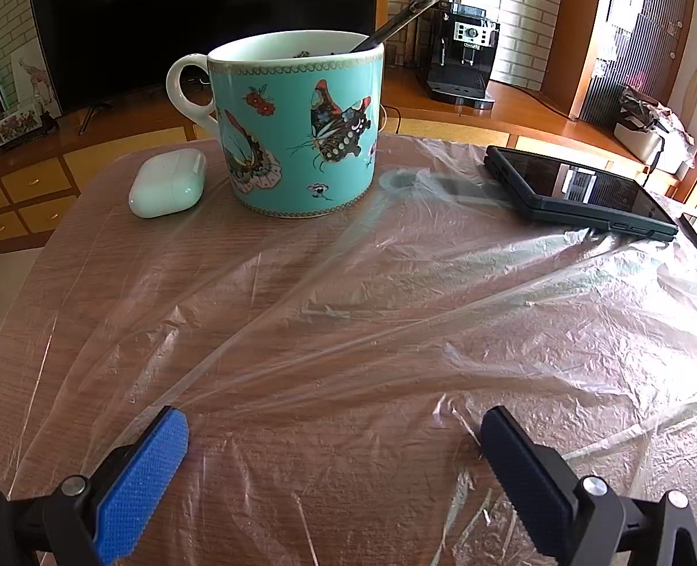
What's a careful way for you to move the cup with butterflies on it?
Grip it gently and keep it upright.
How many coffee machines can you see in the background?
Just one
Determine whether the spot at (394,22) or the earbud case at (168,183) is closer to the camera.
the spot at (394,22)
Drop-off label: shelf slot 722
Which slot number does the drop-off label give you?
Slot 722
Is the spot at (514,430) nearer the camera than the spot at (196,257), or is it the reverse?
the spot at (514,430)
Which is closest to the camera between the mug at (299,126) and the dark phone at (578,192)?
the mug
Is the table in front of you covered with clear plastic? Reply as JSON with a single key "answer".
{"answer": "yes"}
